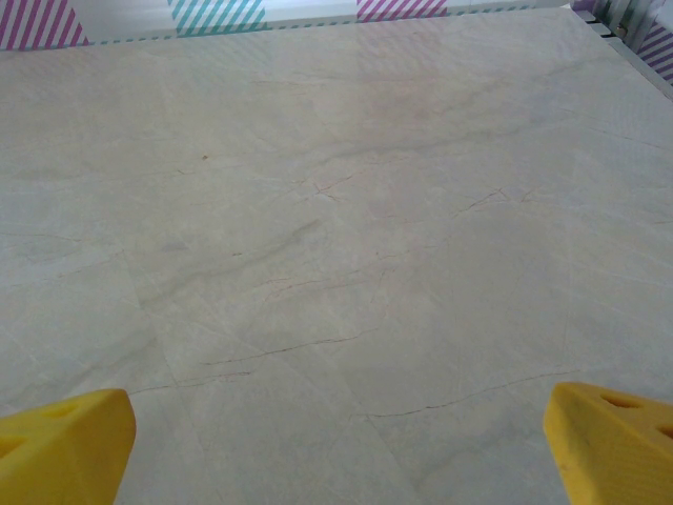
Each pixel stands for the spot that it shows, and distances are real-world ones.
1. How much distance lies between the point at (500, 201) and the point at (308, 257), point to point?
Straight-line distance, the point at (500, 201) to the point at (308, 257): 11 centimeters.
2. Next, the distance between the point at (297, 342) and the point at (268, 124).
The distance separating the point at (297, 342) and the point at (268, 124) is roughly 17 centimeters.
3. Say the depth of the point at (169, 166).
The distance between the lens and the point at (169, 166) is 26 centimeters.
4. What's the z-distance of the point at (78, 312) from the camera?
Measured from the camera, the point at (78, 312) is 19 centimeters away.
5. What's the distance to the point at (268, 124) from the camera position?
From the viewpoint of this photo, the point at (268, 124) is 28 centimeters away.
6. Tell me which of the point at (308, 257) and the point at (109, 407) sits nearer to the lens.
Of the point at (308, 257) and the point at (109, 407), the lower depth value goes to the point at (109, 407).
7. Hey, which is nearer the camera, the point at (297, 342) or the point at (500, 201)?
Of the point at (297, 342) and the point at (500, 201), the camera is closer to the point at (297, 342).
